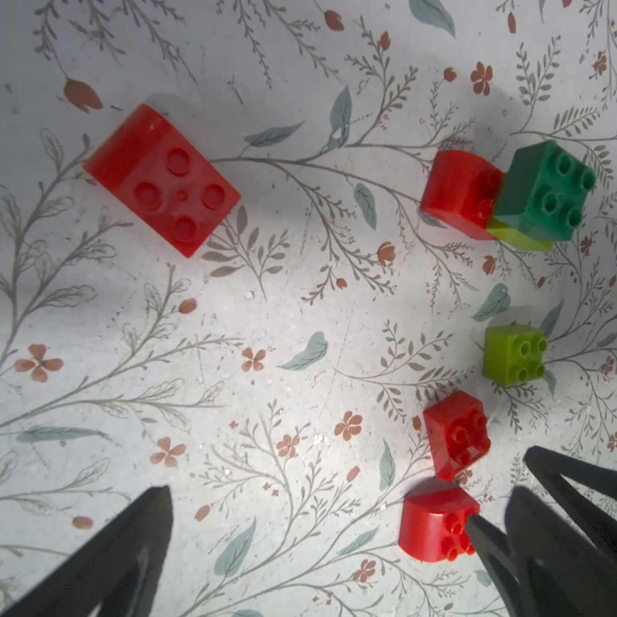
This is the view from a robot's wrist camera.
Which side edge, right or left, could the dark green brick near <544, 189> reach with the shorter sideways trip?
Right.

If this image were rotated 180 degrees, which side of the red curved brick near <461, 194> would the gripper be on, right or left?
Right.

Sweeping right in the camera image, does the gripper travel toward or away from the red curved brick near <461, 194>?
Toward.

